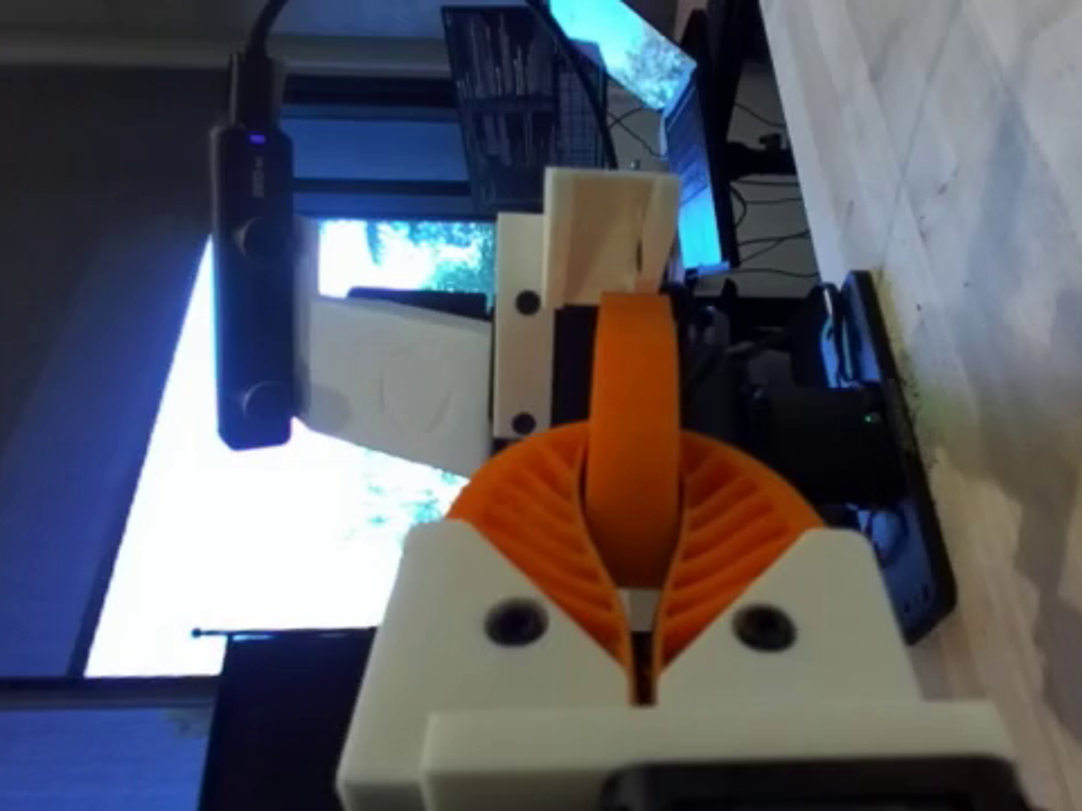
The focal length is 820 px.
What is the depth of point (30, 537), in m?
2.228
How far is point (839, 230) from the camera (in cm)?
52.0
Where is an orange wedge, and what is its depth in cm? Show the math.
Position in the image: (630, 406)
Edges: (588, 437), (678, 441)
Apparent span = √((678 − 588)² + (441 − 437)²) = 90 px
True span ≈ 1.6 cm
Depth = focal length × true span / apparent span = 820 × 1.6 / 90 = 14.6 cm
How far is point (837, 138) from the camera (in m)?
0.526
